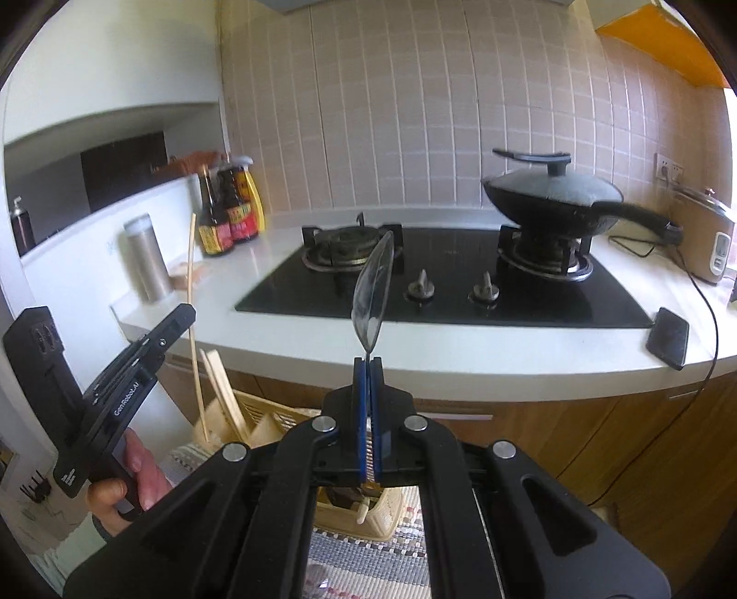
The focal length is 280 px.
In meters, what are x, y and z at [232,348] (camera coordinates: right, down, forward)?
(-0.195, 0.070, 0.374)

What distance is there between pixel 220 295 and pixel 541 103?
0.947 meters

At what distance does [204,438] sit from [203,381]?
12.14 inches

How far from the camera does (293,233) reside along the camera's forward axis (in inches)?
32.14

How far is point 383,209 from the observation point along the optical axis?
803 mm

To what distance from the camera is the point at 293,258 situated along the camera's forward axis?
627 millimetres

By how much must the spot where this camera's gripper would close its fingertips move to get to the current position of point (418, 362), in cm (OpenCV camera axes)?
(5.8, 3.6, 18.9)

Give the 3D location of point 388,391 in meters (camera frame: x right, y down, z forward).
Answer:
(0.008, 0.033, 0.100)

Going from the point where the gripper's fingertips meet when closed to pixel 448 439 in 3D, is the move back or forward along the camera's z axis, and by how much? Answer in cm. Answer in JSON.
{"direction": "back", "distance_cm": 5.6}

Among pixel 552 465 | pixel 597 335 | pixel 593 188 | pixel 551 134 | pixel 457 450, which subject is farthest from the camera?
pixel 551 134

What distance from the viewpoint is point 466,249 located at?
58.0cm

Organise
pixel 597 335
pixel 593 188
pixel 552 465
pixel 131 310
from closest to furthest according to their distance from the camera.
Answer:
pixel 597 335 < pixel 593 188 < pixel 552 465 < pixel 131 310

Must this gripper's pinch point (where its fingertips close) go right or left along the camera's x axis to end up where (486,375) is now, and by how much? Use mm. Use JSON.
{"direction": "right", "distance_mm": 131}

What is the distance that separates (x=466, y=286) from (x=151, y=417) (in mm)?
825

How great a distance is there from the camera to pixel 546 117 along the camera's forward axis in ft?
1.803

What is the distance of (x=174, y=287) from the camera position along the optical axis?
559mm

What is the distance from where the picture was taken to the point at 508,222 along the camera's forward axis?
712 millimetres

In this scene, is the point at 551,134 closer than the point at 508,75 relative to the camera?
No

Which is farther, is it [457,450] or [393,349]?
[393,349]

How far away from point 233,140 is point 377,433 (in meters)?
1.035

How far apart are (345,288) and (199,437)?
332 mm

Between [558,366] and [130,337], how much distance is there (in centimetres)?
81.1

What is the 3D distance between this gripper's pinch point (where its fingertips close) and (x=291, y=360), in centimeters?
24.6

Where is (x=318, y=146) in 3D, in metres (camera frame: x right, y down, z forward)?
(-0.148, -0.462, 0.760)

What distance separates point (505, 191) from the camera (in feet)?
1.366

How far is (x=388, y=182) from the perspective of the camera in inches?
30.55

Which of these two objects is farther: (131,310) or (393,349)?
(131,310)
